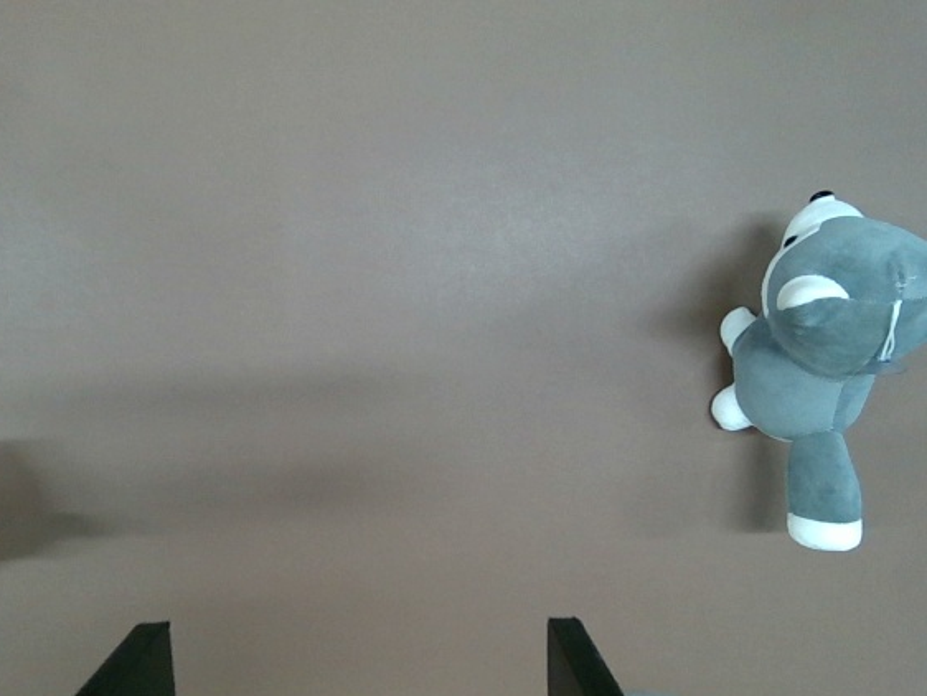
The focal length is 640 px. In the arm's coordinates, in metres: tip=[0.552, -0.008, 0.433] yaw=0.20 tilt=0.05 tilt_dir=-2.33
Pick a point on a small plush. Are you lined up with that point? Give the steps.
Small plush: at (845, 287)
Spot straight below the gripper: (405, 394)
Offset right in the picture ~ 0.303 m
Offset up in the picture ~ 0.092 m
Picture right, in the arm's axes = (cos(yaw), sin(yaw)) = (cos(0.20), sin(0.20)) = (0.980, 0.199)
Picture up, in the arm's axes = (-sin(yaw), cos(yaw)) = (-0.199, 0.980)
Move = offset right * picture right + offset up * picture up = 0.303 * (0.980, 0.199) + 0.092 * (-0.199, 0.980) = (0.279, 0.150) m
Target = tip + move = (0.552, -0.008) + (0.279, 0.150) = (0.831, 0.142) m
Length of the move = sqrt(0.279**2 + 0.150**2) = 0.317 m
Lined up (within 0.02 m)? 0.317 >= 0.02, so no
